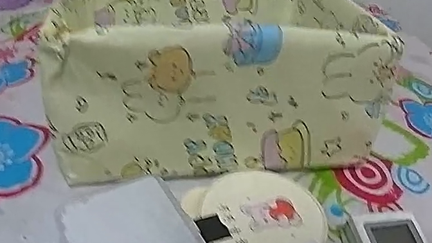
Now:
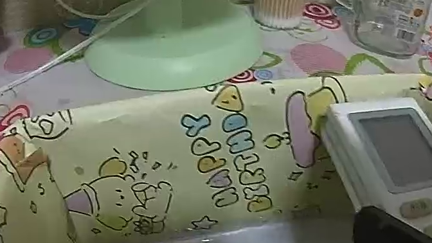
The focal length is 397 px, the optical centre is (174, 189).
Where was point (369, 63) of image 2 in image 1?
hidden
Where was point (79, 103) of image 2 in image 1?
hidden
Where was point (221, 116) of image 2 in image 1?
out of view
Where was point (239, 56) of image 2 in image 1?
out of view
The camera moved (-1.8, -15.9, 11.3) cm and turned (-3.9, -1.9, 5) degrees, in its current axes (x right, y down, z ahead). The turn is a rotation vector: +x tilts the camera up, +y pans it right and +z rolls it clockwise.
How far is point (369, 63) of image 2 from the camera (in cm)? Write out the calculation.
In image 1: hidden, so can't triangulate
Depth ≈ 33.9 cm
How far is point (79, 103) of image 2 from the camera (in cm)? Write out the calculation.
In image 1: hidden, so can't triangulate
Depth ≈ 31.9 cm
